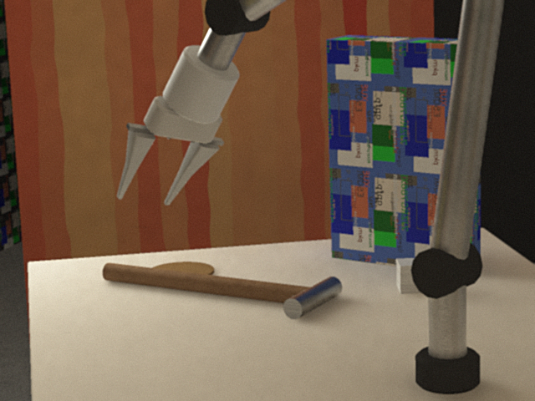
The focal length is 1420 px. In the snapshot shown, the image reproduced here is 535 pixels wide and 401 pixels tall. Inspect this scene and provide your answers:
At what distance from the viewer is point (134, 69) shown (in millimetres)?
2349

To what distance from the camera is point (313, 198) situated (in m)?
2.447

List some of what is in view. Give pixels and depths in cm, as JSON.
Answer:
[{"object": "box", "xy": [387, 144], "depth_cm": 195.4}]

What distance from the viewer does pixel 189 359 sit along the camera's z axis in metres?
1.624

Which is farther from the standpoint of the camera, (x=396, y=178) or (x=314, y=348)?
(x=396, y=178)

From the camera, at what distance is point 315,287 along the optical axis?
1.801 metres

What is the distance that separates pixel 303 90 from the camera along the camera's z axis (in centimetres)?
240.5

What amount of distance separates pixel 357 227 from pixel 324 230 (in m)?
0.454

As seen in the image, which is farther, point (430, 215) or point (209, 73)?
point (430, 215)

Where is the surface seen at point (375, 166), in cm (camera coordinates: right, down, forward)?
(15.0, -4.7, 197.2)

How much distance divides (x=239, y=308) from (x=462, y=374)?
0.413 meters

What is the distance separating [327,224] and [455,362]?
996 mm

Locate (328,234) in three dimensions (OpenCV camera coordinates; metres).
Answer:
(0.106, 0.059, 2.465)

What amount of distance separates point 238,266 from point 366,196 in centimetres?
20.6

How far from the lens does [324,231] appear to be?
8.081ft

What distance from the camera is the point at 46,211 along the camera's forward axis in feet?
7.787

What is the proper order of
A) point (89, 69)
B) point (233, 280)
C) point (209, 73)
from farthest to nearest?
point (89, 69) → point (233, 280) → point (209, 73)

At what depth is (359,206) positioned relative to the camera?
6.561 feet
